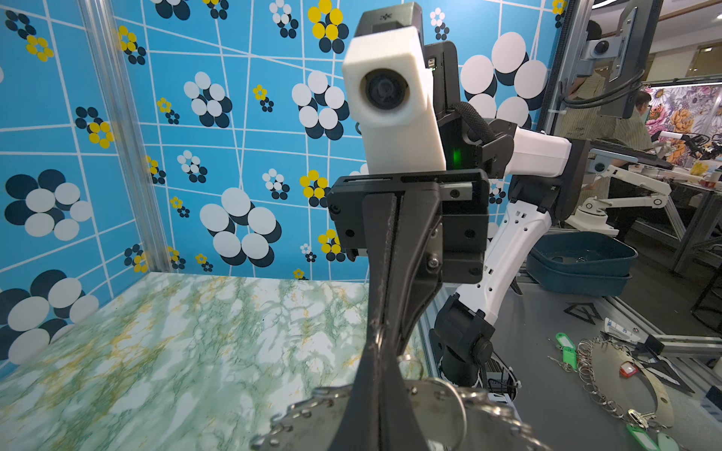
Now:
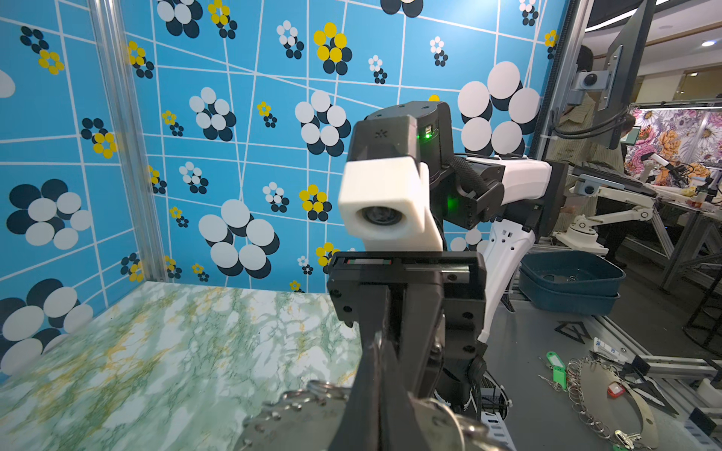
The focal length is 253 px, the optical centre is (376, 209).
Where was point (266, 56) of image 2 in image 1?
[260, 36]
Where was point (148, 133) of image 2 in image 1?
[144, 122]
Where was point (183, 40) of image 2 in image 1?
[174, 22]
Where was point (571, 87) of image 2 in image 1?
[580, 57]
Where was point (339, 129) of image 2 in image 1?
[337, 111]
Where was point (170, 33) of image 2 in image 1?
[161, 16]
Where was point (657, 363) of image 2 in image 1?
[671, 342]
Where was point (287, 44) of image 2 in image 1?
[280, 23]
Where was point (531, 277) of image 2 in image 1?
[540, 259]
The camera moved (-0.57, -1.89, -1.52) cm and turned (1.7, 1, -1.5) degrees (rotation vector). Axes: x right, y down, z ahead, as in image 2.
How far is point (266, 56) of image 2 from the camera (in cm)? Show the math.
Same point in image 1: (260, 36)
Lens distortion: small, but non-square pixels can throw off triangulation
Estimated depth ≈ 57.8 cm
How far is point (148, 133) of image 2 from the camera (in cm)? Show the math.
Same point in image 1: (144, 122)
Lens distortion: small
With the camera's turn undone = (144, 122) rotated by (-1.7, -1, 1.5) degrees = (140, 123)
Parallax in y = 123 - 133 = -10 px
Pixels from centre = 123 - 209 = -86 px
Depth = (focal length × move down - pixels from centre × move ahead) / parallax = (253 × (-1.89) - (-86) × (-1.52)) / (-10) = (-478.17 - 130.72) / (-10) = -608.89 / (-10) = 60.9 cm
